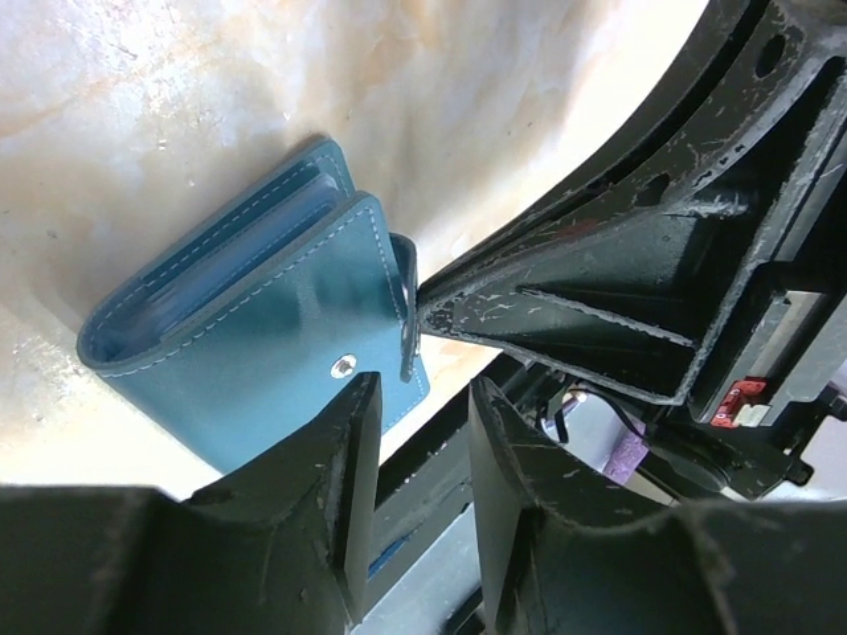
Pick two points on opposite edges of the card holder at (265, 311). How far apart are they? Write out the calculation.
Actual span: about 8.1 cm
Edges: (162, 426), (407, 240)
Span in the image = sqrt((407 - 162)^2 + (426 - 240)^2) = 308 px
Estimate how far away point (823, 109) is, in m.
0.10
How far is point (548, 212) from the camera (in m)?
0.16
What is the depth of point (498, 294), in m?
0.16
